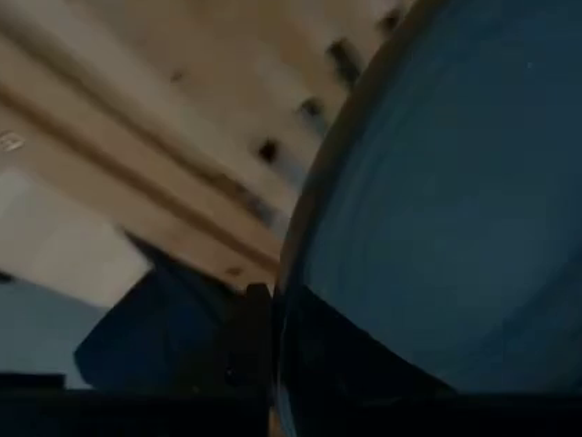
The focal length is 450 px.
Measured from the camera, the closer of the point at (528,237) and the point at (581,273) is the point at (528,237).
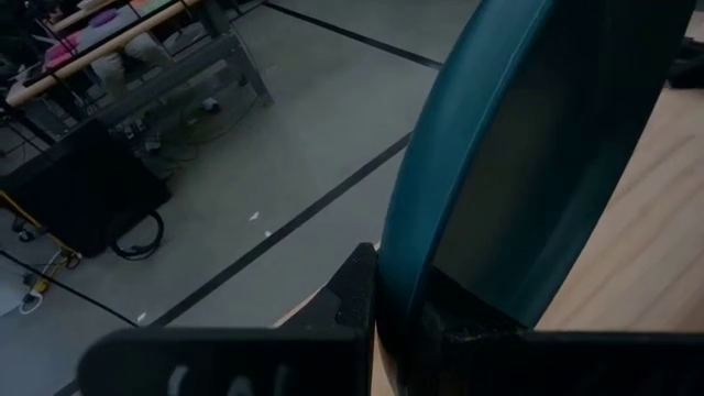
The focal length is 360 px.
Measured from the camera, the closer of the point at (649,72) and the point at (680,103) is the point at (649,72).
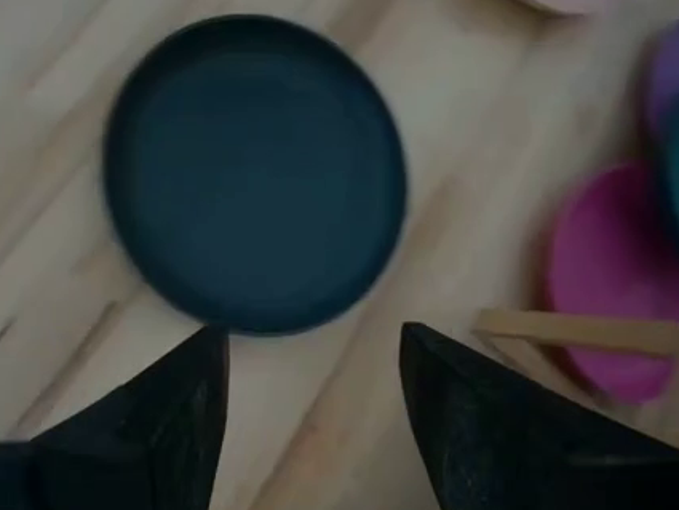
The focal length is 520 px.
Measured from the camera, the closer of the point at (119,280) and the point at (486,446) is the point at (486,446).
